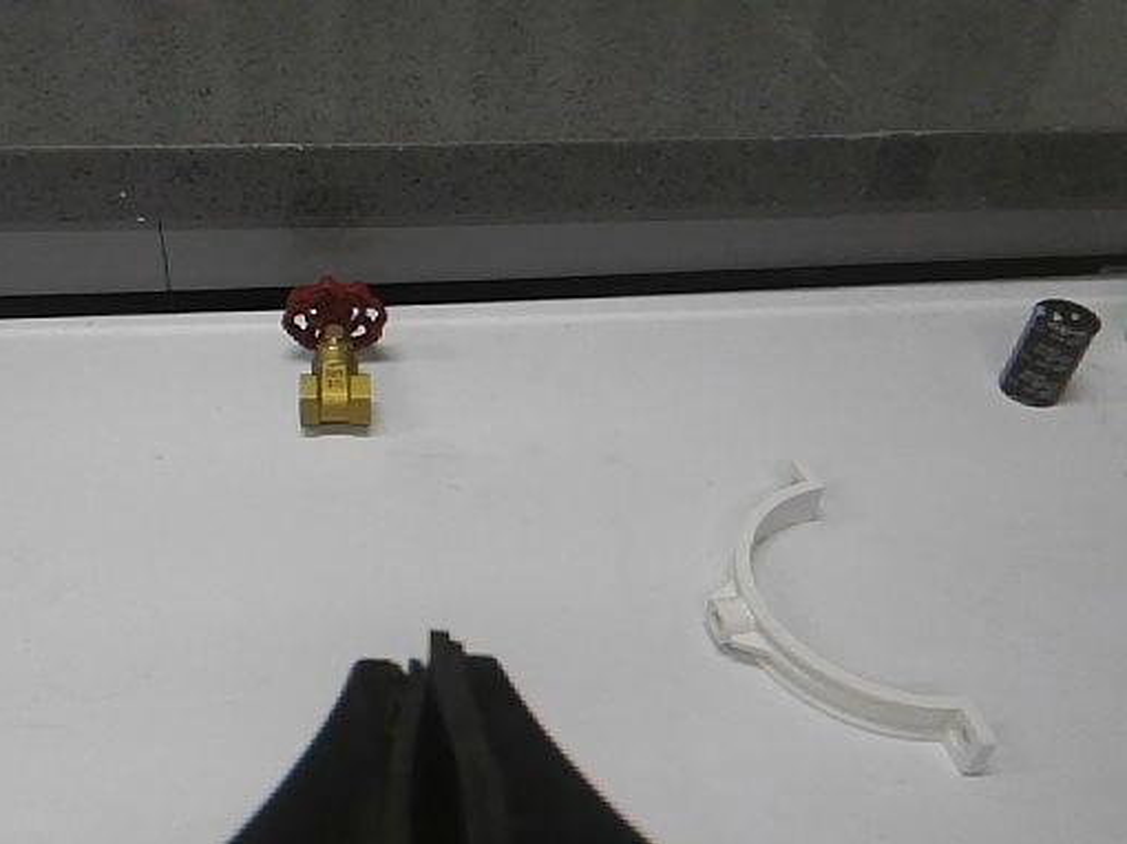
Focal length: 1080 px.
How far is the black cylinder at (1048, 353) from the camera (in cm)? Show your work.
Physical size ≈ 5.2 cm
Opposite edges: (1023, 404), (1074, 303)
Size in the image = √((1074 - 1023)² + (404 - 303)²) = 113 px
Distance = focal length · physical size / size in the image = 1080 · 5.2 / 113 = 49.7 cm
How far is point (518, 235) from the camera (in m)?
0.58
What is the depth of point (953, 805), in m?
0.38
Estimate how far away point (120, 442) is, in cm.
51.2
